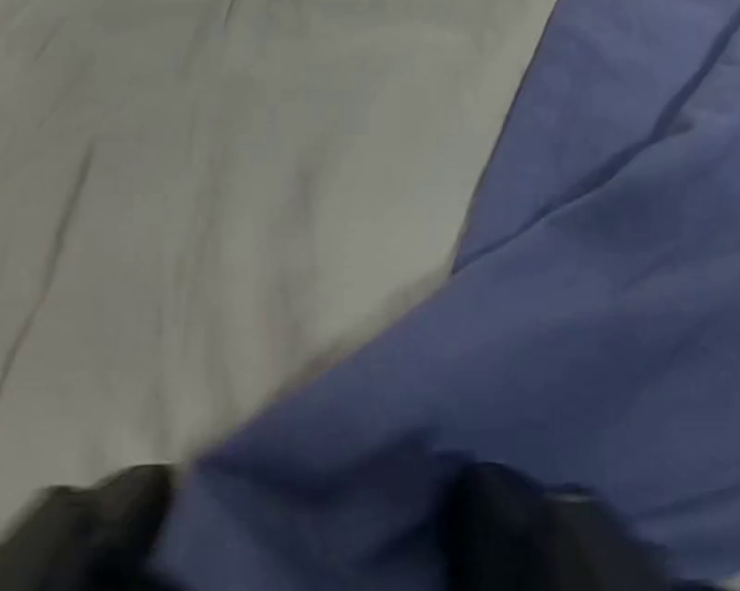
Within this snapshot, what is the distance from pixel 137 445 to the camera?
109 mm

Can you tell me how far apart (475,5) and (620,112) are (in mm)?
70

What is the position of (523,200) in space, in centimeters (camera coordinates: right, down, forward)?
(4.2, -2.5, 13.9)

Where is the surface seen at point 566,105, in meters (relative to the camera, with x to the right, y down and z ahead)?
(0.065, -0.060, 0.156)

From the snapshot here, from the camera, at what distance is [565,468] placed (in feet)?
0.46

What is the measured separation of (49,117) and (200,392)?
118 millimetres

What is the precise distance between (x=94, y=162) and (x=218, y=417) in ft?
0.30

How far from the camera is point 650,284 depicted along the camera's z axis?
16.0 cm

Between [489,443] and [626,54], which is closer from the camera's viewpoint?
[489,443]

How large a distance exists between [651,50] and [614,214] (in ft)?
0.25

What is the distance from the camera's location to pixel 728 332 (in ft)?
0.51

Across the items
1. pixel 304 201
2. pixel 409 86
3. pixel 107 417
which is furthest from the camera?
pixel 409 86

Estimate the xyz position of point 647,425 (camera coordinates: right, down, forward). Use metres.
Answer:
(0.085, 0.040, 0.144)

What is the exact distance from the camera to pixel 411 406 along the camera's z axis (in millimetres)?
140

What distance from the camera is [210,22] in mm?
174

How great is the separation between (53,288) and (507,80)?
0.15 metres

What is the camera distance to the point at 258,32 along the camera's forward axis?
0.17 metres

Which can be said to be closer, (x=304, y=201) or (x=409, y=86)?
(x=304, y=201)

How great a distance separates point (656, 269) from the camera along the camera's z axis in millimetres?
163

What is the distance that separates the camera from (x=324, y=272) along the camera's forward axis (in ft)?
0.42

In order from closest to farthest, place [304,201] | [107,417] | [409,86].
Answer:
[107,417] → [304,201] → [409,86]

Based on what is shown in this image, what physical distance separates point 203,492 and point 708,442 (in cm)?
14.8

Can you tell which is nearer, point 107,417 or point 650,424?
point 107,417
